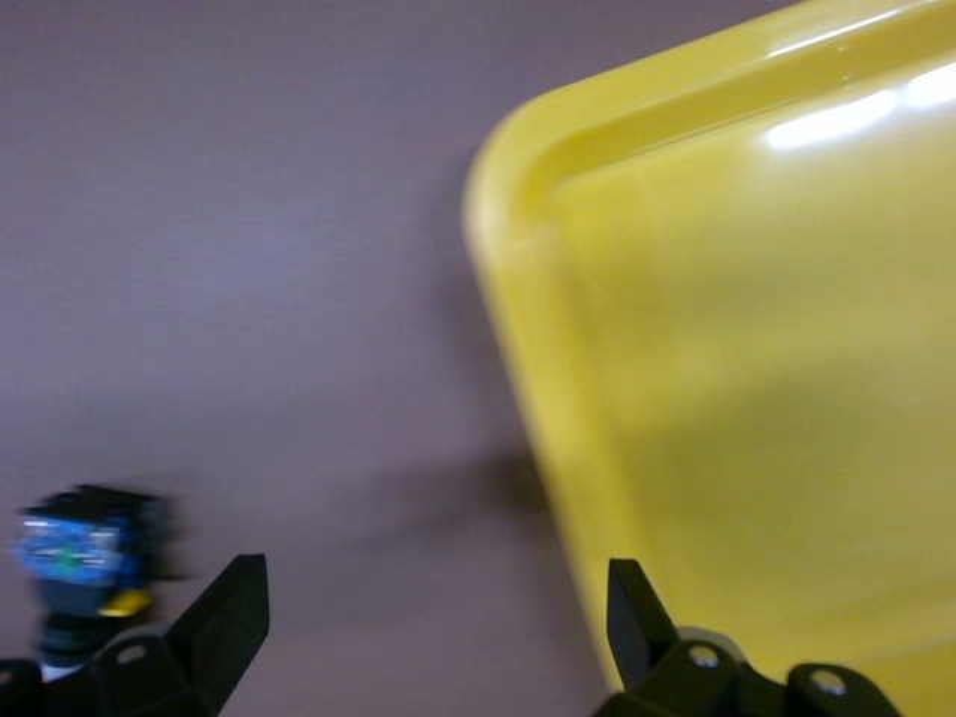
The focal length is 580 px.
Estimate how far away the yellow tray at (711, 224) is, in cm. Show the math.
Real size ≈ 21.6 cm
Edges: (711, 38), (711, 628)
Apparent size = 628 − 38 = 590 px
Depth = focal length × real size ÷ apparent size = 580 × 21.6 ÷ 590 = 21.2 cm
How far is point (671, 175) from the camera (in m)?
0.205
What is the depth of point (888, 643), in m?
0.231
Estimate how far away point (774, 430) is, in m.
0.219
